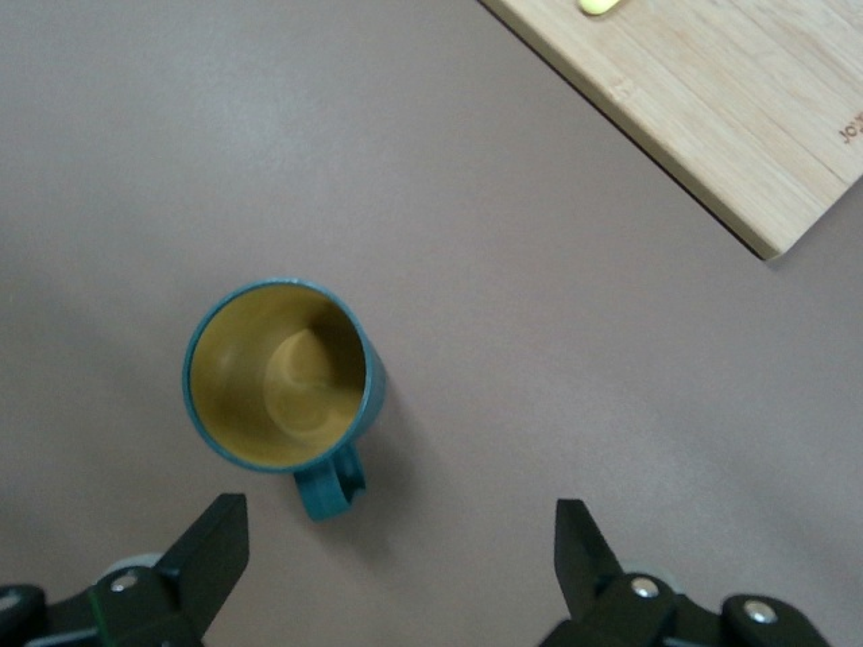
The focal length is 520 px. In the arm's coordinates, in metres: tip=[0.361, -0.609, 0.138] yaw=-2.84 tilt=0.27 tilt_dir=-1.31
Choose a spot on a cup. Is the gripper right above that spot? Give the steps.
Cup: at (283, 370)
Where the gripper would land: (417, 480)
Error right in the picture ≈ -0.079 m
Error up in the picture ≈ 0.066 m
Picture right, in the arm's axes = (cos(yaw), sin(yaw)) = (cos(-2.84), sin(-2.84)) = (-0.955, -0.297)
Picture up, in the arm's axes = (-sin(yaw), cos(yaw)) = (0.297, -0.955)
Move = error right × picture right + error up × picture up = -0.079 × (-0.955, -0.297) + 0.066 × (0.297, -0.955) = (0.095, -0.040) m
Goal = tip + move = (0.361, -0.609) + (0.095, -0.040) = (0.456, -0.649) m
Distance to move = √(0.095² + (-0.040)²) = 0.103 m
Lined up (within 0.02 m)? 0.103 ≥ 0.02, so no
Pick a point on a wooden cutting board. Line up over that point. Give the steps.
Wooden cutting board: at (738, 93)
Where the gripper would land: (417, 480)
Error right in the picture ≈ 0.212 m
Error up in the picture ≈ 0.237 m
Picture right, in the arm's axes = (cos(yaw), sin(yaw)) = (cos(-2.84), sin(-2.84)) = (-0.955, -0.297)
Picture up, in the arm's axes = (-sin(yaw), cos(yaw)) = (0.297, -0.955)
Move = error right × picture right + error up × picture up = 0.212 × (-0.955, -0.297) + 0.237 × (0.297, -0.955) = (-0.132, -0.289) m
Goal = tip + move = (0.361, -0.609) + (-0.132, -0.289) = (0.229, -0.898) m
Distance to move = √((-0.132)² + (-0.289)²) = 0.318 m
Already lined up (within 0.02 m)? 0.318 ≥ 0.02, so no
